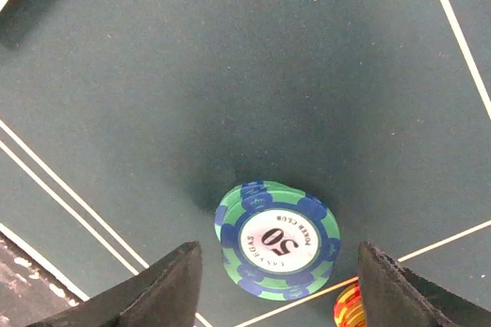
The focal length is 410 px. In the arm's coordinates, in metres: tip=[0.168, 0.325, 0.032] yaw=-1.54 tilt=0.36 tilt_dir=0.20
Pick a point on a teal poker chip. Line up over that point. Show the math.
Teal poker chip: pixel (276, 228)
Going straight down, the gripper lands at: (277, 273)
Gap right in the picture: about 0.000 m
Gap up in the picture: about 0.018 m
Picture right, in the arm's axes = (cos(yaw), sin(yaw)) = (cos(-1.54), sin(-1.54)) = (0.031, -1.000)
Picture up, in the arm's axes = (-sin(yaw), cos(yaw)) = (1.000, 0.031)
Move = gap right * picture right + gap up * picture up = 0.000 * (0.031, -1.000) + 0.018 * (1.000, 0.031) = (0.018, 0.001) m
Target = tip + move = (0.168, 0.325) + (0.018, 0.001) = (0.186, 0.326) m
Length of the move = sqrt(0.018^2 + 0.001^2) = 0.018 m
Lined up already (within 0.02 m)? 0.018 < 0.02, so yes
